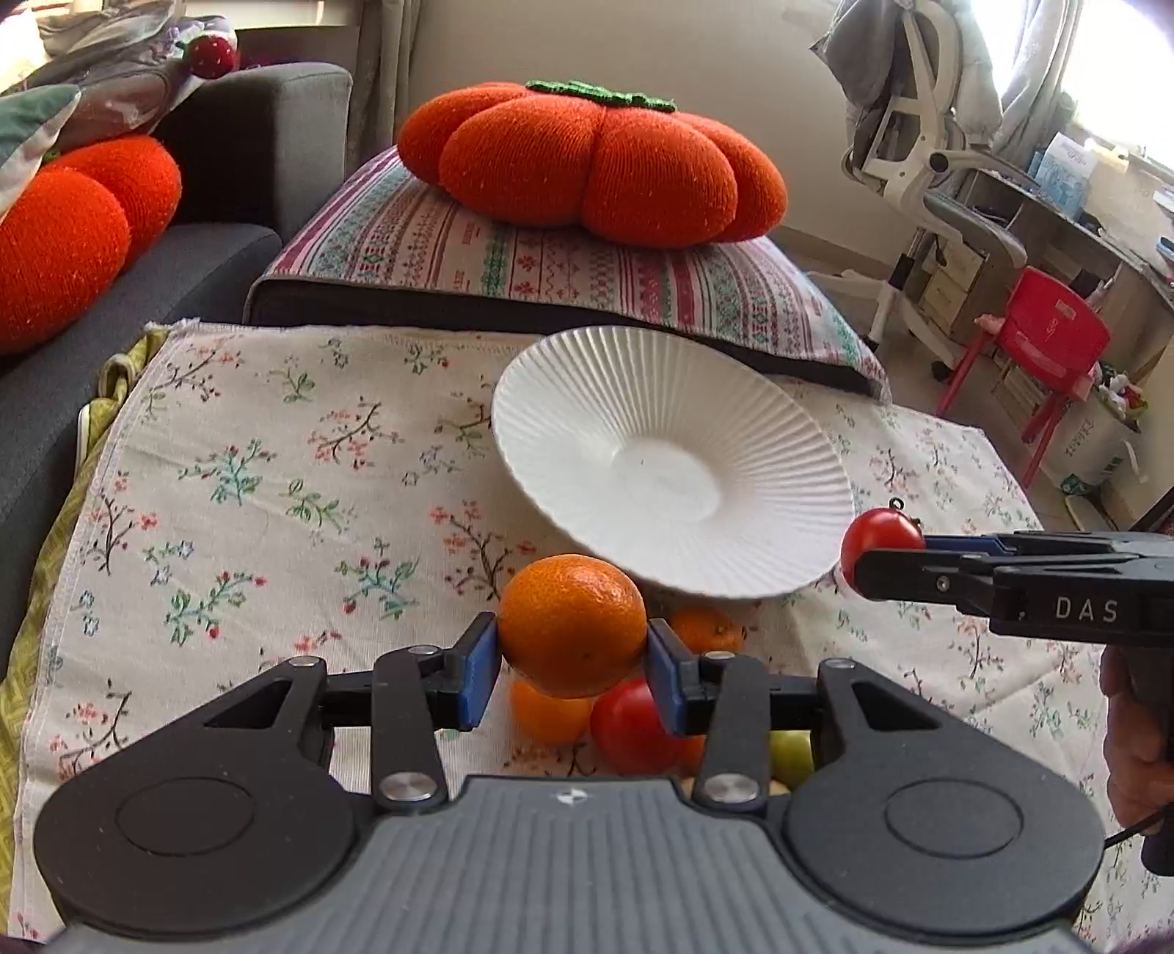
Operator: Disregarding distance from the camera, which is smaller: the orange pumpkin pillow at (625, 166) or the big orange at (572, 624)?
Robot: big orange
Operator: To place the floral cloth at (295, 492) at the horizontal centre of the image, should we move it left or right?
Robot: right
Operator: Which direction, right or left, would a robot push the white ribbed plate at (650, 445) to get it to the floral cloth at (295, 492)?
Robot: left
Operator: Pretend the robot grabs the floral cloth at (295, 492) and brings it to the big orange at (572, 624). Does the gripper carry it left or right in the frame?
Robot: right
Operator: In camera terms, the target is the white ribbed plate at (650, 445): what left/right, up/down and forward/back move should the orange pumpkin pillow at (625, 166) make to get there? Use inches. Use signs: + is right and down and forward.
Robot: [0.4, 8.1, 0.0]
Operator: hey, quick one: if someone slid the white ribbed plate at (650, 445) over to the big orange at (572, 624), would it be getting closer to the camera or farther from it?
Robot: closer
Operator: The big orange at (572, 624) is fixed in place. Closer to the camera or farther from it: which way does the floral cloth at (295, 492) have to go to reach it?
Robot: closer
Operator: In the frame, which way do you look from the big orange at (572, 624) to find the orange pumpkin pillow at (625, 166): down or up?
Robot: up
